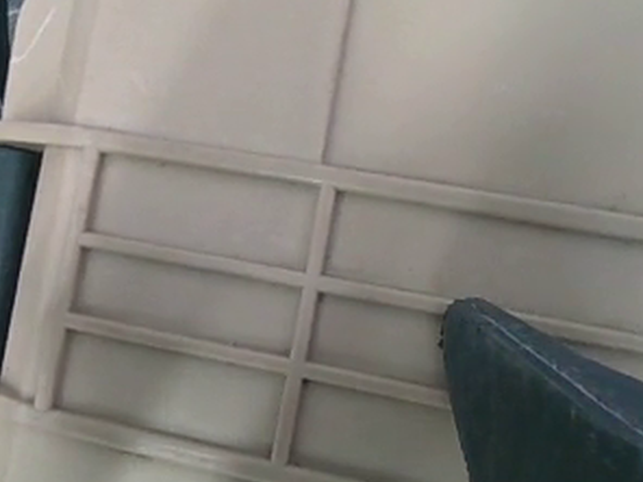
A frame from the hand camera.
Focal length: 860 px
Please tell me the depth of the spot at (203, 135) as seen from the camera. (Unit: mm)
166
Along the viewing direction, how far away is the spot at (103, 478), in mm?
162
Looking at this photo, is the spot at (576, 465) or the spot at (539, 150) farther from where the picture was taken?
spot at (539, 150)
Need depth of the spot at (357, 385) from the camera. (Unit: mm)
160
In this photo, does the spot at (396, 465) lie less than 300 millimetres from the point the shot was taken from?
Yes
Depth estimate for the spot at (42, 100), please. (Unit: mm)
172
